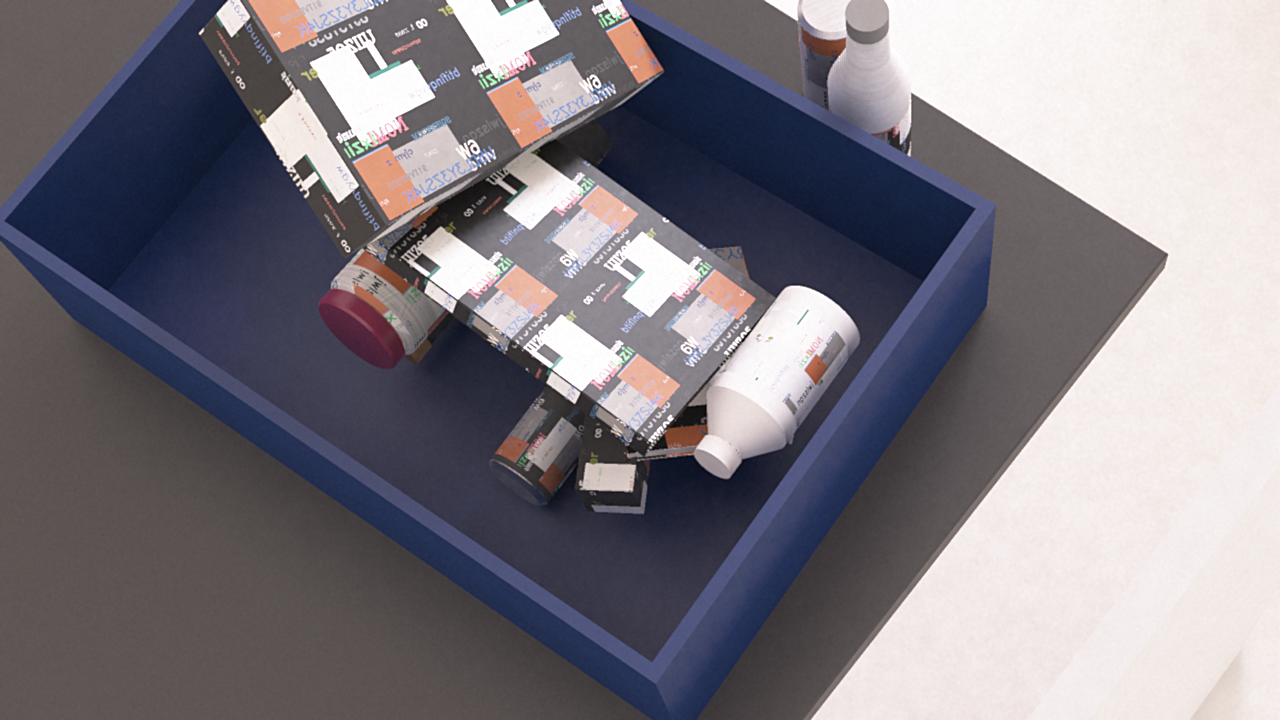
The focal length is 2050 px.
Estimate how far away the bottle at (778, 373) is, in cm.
141.2
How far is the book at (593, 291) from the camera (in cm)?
140.6
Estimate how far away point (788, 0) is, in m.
2.543
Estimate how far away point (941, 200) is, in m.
1.415
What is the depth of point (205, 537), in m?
1.549
